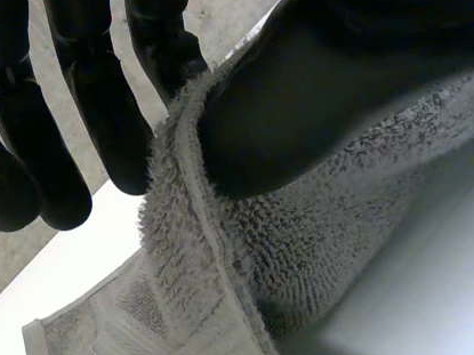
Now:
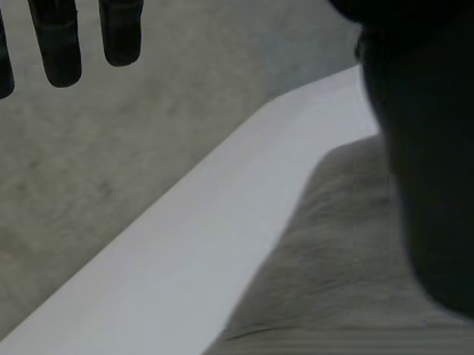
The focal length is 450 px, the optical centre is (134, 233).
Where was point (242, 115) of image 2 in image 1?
out of view
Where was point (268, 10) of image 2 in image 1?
out of view
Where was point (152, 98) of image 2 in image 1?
out of view
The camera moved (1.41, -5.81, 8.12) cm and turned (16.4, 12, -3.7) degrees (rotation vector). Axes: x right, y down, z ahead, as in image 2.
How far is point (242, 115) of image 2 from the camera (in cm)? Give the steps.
Match in image 1: out of view, so can't triangulate
Depth by eye ≈ 89.7 cm
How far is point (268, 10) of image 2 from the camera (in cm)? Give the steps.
Match in image 1: out of view, so can't triangulate
Depth by eye ≈ 95.5 cm
